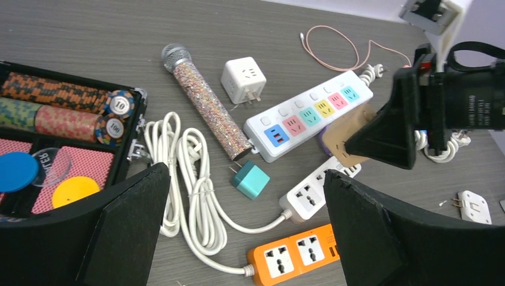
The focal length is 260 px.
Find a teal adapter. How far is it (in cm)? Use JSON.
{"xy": [249, 181], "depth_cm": 37.9}
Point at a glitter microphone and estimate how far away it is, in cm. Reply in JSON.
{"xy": [175, 56], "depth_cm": 42.6}
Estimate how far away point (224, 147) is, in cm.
40.1
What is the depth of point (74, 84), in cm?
36.2
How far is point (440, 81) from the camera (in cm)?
21.8
